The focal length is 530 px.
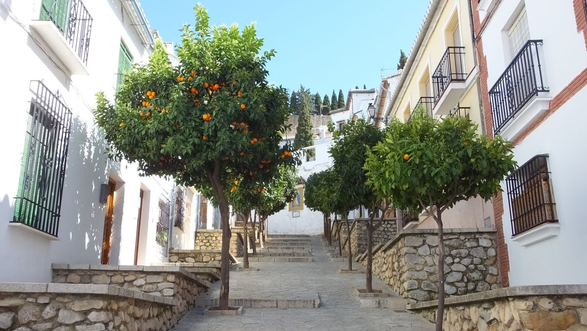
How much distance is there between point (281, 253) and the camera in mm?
20688

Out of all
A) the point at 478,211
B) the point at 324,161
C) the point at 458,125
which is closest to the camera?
the point at 458,125

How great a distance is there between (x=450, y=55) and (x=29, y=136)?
9562 mm

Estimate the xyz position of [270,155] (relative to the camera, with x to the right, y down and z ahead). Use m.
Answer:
(-0.41, -0.18, 9.45)

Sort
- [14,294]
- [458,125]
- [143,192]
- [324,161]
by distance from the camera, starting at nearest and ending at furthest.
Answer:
[14,294]
[458,125]
[143,192]
[324,161]

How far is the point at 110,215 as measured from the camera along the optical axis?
1102 centimetres

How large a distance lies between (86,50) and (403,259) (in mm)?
6864

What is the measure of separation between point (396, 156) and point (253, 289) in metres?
5.77

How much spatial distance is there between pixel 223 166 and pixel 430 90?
8232 millimetres

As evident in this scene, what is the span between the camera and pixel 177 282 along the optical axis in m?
8.23

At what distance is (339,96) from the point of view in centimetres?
6675

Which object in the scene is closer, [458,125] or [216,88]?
[458,125]

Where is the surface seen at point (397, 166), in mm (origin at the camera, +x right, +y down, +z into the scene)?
(1367, 16, 6973)

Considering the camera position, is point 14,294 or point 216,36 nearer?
point 14,294

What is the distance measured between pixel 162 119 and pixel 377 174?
3.56 m

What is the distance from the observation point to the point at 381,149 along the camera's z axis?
7.35 metres

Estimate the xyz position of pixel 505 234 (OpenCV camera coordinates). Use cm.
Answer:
(393, 128, 985)

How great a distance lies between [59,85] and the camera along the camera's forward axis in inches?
321

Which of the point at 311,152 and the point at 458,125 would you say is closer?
the point at 458,125

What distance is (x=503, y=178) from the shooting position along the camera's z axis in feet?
24.0

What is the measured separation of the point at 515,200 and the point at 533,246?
84 cm

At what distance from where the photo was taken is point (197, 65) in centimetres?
900

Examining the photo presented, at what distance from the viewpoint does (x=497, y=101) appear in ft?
32.2
